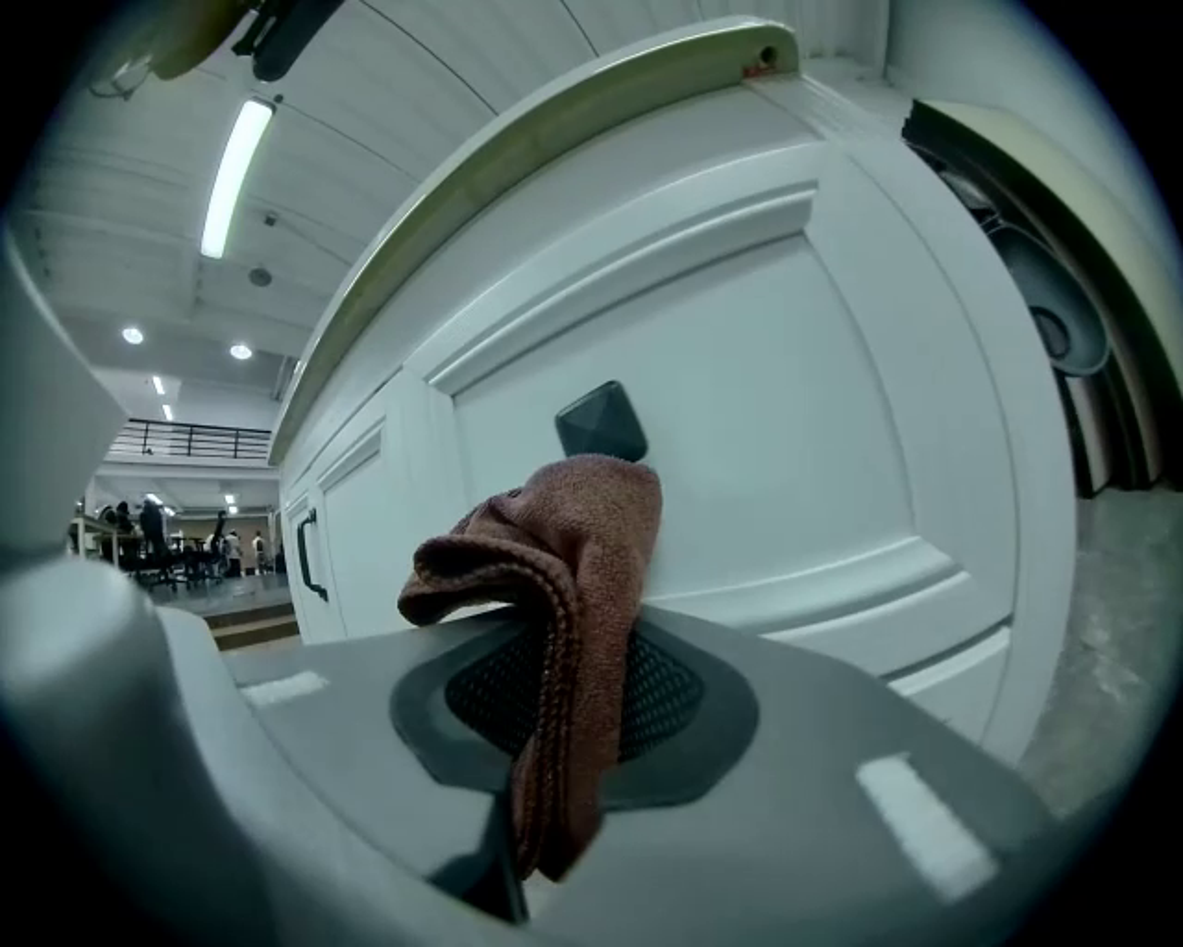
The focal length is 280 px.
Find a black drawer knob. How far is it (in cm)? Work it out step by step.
Position in the image: (601, 420)
Opposite edges: (563, 445), (637, 415)
Span in pixels = sqrt((637 - 563)**2 + (445 - 415)**2) = 80 px
Actual span ~ 2.9 cm
Distance from the camera = focal length * actual span / span in pixels = 280 * 2.9 / 80 = 10.2 cm
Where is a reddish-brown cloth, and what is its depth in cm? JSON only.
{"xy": [553, 574], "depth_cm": 7.6}
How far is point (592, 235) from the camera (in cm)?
11.0
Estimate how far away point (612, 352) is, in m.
0.11
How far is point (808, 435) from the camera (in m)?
0.08
